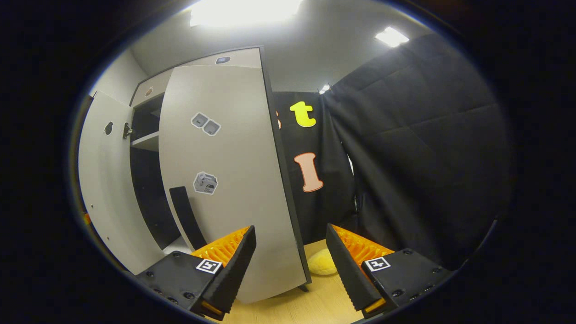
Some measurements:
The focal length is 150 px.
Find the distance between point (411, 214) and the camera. About 576 millimeters.
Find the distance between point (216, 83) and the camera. About 284 millimeters.
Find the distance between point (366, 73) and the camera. About 744 millimeters.
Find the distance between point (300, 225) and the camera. About 969 millimeters.
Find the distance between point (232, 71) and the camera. About 302 millimeters.
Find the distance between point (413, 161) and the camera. About 566 millimeters.
